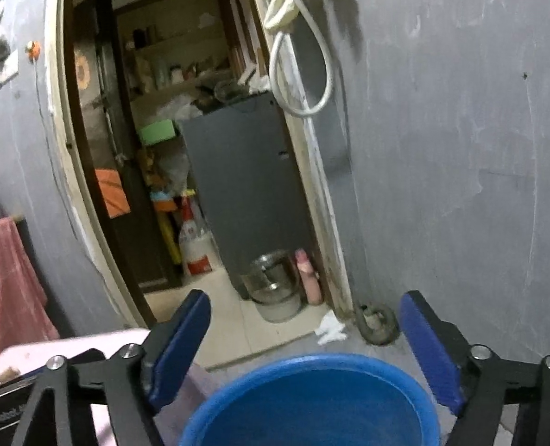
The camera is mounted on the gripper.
i need the depth for the bucket seen at 304,398
(a) 50 mm (b) 341 mm (c) 95 mm (d) 180 mm
=> (b) 341 mm
Distance of the grey cabinet seen at 249,185 from the lens?
(a) 2521 mm (b) 1177 mm
=> (b) 1177 mm
How far into the scene is pixel 251,309, counting from the camera?
(a) 1228 mm (b) 2313 mm
=> (a) 1228 mm
Check which of pixel 500,314 and pixel 407,197 is farther from the camera.
(a) pixel 500,314 (b) pixel 407,197
=> (b) pixel 407,197
At what distance from the camera does pixel 489,15 appear?
(a) 217 mm (b) 446 mm
=> (a) 217 mm
Determine whether pixel 436,29 is positioned at a distance of less than 200 mm from the camera.
(a) No (b) Yes
=> (a) No
How far back from the lens is pixel 504,52?
(a) 230 mm (b) 153 mm
=> (a) 230 mm
